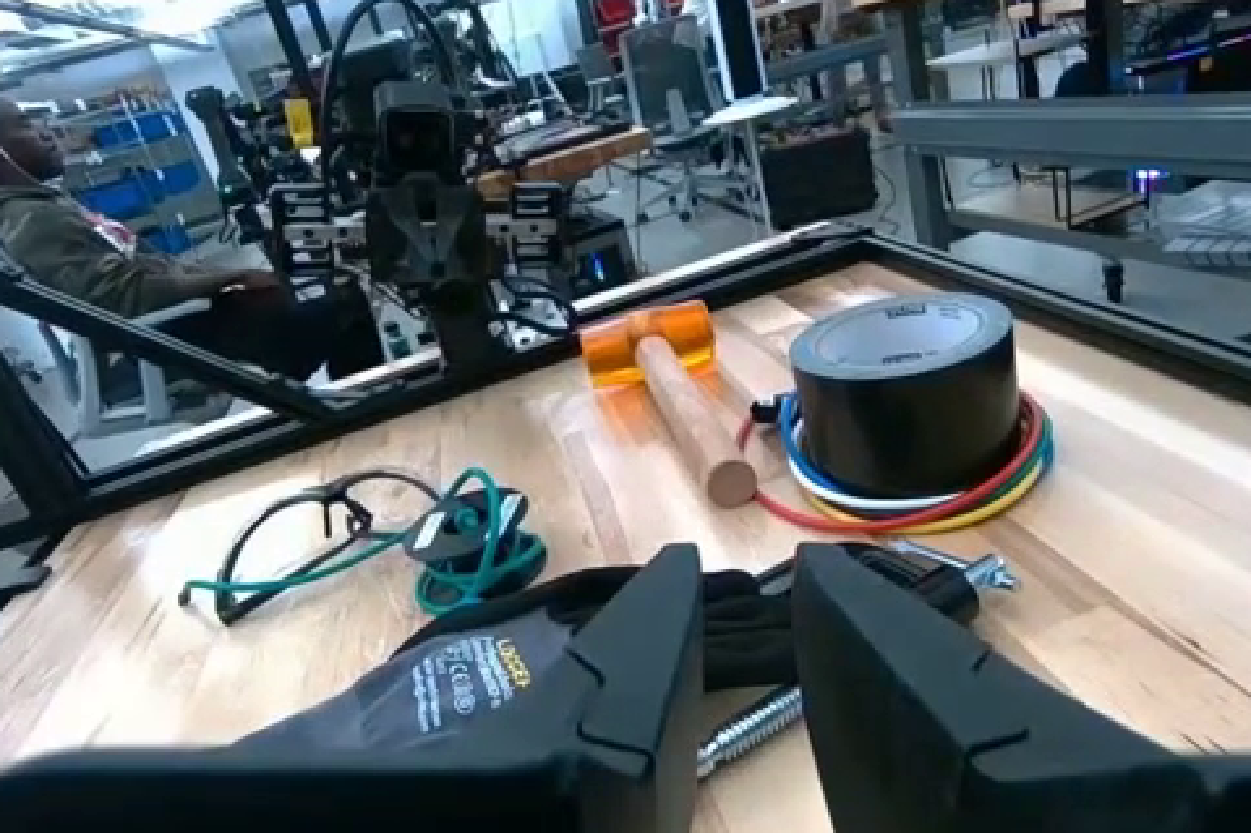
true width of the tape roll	9.8 centimetres
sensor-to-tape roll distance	37.1 centimetres
